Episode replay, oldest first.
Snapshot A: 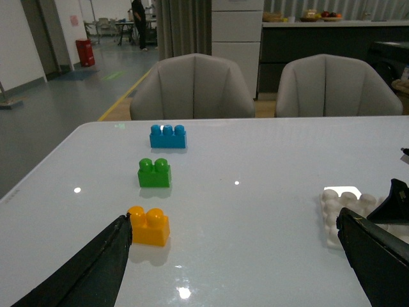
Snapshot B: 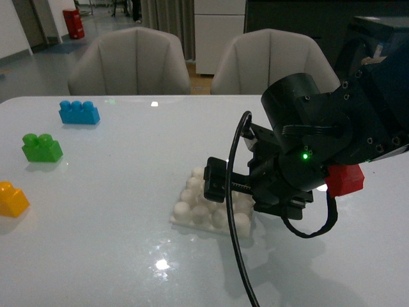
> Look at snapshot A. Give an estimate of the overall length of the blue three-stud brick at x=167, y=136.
9.8 centimetres
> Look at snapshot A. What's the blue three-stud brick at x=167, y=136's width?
6.3 centimetres
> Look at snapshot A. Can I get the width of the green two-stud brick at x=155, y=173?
6.7 centimetres
